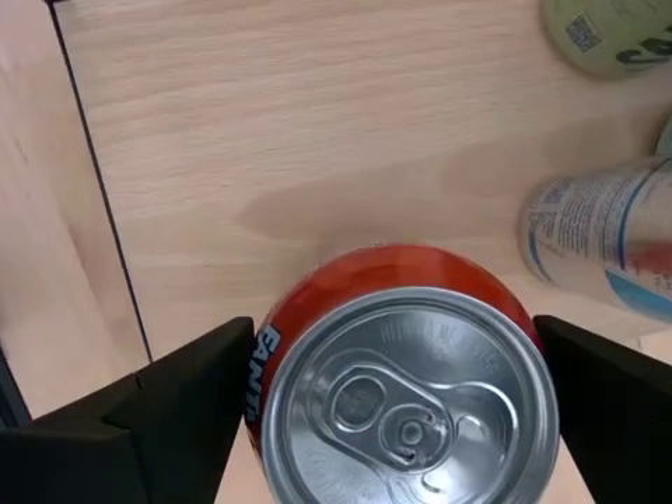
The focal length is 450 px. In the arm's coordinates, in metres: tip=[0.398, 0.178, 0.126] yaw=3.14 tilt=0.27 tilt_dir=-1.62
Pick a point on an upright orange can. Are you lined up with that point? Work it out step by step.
Upright orange can: pixel (392, 385)
Where the gripper would land: (398, 332)
Offset right in the picture ≈ -0.004 m
Offset up in the picture ≈ -0.003 m
Picture right, in the arm's axes = (cos(yaw), sin(yaw)) = (cos(3.14), sin(3.14)) = (-1.000, 0.002)
Picture up, in the arm's axes = (-sin(yaw), cos(yaw)) = (-0.002, -1.000)
Move = offset right × picture right + offset up × picture up = -0.004 × (-1.000, 0.002) + (-0.003) × (-0.002, -1.000) = (0.004, 0.003) m
Goal = tip + move = (0.398, 0.178) + (0.004, 0.003) = (0.402, 0.181) m
Length of the move = √(0.004² + 0.003²) = 0.005 m
Lined up (within 0.02 m)? 0.005 < 0.02, so yes
